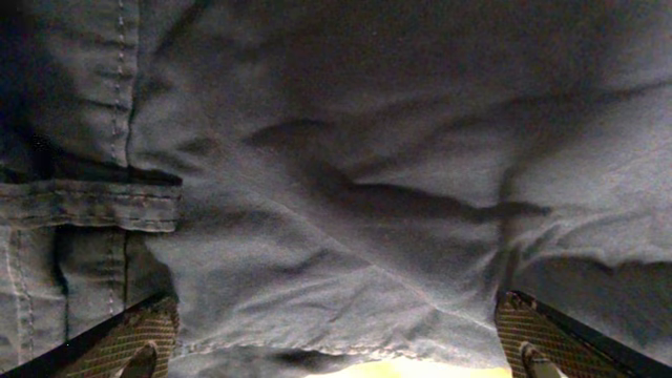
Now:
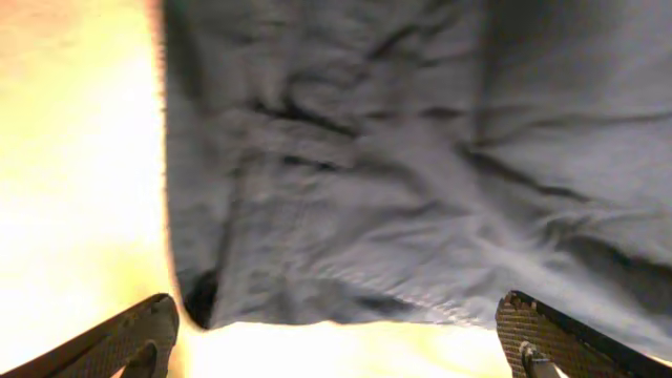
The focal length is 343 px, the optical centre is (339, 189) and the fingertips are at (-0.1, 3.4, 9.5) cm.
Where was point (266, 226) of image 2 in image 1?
[73, 323]
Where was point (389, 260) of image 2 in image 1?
[285, 325]
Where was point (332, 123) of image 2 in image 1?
[129, 167]
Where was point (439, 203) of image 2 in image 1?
[329, 251]
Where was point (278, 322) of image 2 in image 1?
out of view
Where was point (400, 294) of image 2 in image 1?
[322, 349]
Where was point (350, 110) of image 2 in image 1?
[149, 145]
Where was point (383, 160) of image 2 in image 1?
[228, 206]
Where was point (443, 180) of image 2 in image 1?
[323, 224]
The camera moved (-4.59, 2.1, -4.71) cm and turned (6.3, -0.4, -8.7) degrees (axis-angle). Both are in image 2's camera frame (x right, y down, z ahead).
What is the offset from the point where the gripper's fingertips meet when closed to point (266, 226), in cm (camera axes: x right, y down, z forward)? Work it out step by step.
In image 1: (73, 323)
Lens distortion: small
Without the rotation = (73, 323) rotated by (-6.3, 0.4, 8.7) degrees = (44, 323)
Shift in x = 44 - 266 = -222 px
Pixels from centre = 44 - 339 = -295 px
Depth = (focal length * move right - pixels from centre * move ahead) / shift = (343 * (-4.59) - (-295) * (-4.71)) / (-222) = (-1574.37 - 1389.45) / (-222) = -2963.82 / (-222) = 13.4 cm
Right of the camera = (x - centre x) * depth / focal length = (266 - 339) * 13.4 / 343 = -2.9 cm
Down from the camera = (y - centre y) * depth / focal length = (226 - 189) * 13.4 / 343 = 1.4 cm
From the fingertips = (right, down, depth) - fingertips = (-2.9, 1.4, 13.4) - (-0.1, 3.4, 9.5) = (-2.8, -2.0, 3.9) cm
Would the fingertips close on that exact spot? no
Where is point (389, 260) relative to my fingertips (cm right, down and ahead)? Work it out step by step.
In image 1: (285, 325)
Lens distortion: small
Without the rotation = (285, 325) rotated by (-6.3, 0.4, 8.7) degrees = (261, 360)
Shift in x = 261 - 389 = -128 px
Pixels from centre = 261 - 339 = -78 px
Depth = (focal length * move right - pixels from centre * move ahead) / shift = (343 * (-4.59) - (-78) * (-4.71)) / (-128) = (-1574.37 - 367.38) / (-128) = -1941.75 / (-128) = 15.2 cm
Right of the camera = (x - centre x) * depth / focal length = (389 - 339) * 15.2 / 343 = 2.2 cm
Down from the camera = (y - centre y) * depth / focal length = (260 - 189) * 15.2 / 343 = 3.1 cm
From the fingertips = (right, down, depth) - fingertips = (2.2, 3.1, 15.2) - (-0.1, 3.4, 9.5) = (2.3, -0.3, 5.7) cm
Would the fingertips close on that exact spot? no
